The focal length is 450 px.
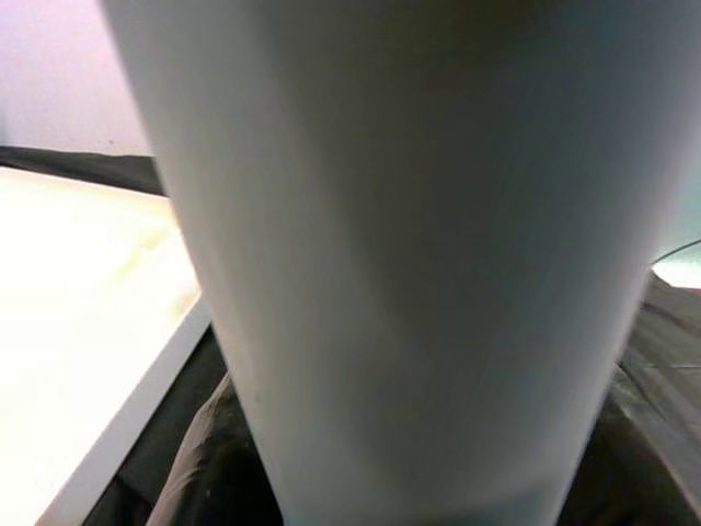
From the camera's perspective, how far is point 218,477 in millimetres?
61

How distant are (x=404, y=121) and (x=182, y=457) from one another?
5.4 cm

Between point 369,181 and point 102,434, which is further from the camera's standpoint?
point 102,434

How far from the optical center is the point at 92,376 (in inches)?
9.98

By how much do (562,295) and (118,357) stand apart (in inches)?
10.80

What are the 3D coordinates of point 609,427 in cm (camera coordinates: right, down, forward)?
(3.7, 2.5, 6.4)

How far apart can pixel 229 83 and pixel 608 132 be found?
1.55 inches

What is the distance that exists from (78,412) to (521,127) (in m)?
0.269

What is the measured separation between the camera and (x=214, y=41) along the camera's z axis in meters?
0.045

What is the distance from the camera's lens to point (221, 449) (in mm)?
63

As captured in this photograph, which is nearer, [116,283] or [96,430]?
[96,430]

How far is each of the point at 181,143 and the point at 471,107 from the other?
0.111 feet

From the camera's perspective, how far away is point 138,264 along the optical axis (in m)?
0.333

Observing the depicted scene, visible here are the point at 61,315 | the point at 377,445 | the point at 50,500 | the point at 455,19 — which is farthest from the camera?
the point at 61,315

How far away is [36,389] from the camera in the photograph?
240 mm

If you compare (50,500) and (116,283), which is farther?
(116,283)

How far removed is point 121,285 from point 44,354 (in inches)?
2.68

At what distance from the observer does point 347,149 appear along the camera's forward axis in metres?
0.044

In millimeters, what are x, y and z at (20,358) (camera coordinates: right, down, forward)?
(-190, 58, 254)

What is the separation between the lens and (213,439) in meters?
0.064

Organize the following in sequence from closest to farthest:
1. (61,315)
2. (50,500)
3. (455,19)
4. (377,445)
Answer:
(455,19) < (377,445) < (50,500) < (61,315)

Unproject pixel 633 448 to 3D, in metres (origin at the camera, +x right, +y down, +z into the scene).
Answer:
(0.039, 0.026, 0.061)

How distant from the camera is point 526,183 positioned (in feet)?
0.148
